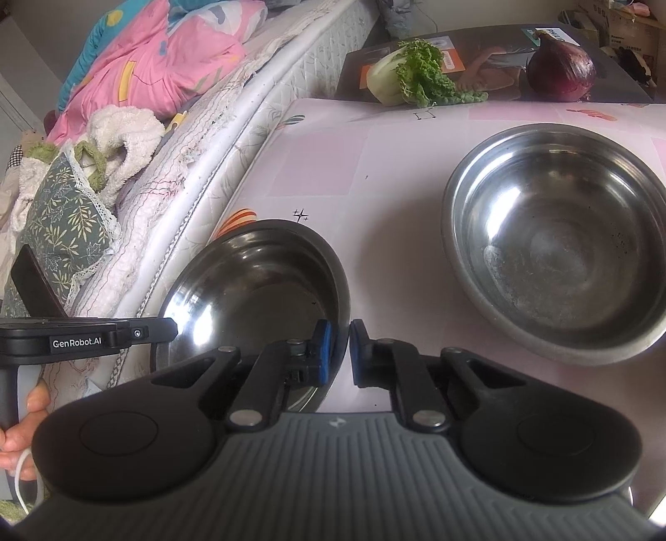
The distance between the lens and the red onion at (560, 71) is 25.3 cm.
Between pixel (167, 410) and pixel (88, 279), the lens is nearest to pixel (167, 410).
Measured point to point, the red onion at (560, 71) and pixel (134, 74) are 73.4 cm apart.
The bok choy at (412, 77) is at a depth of 34.5 cm.
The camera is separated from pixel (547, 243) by 17.8 cm.
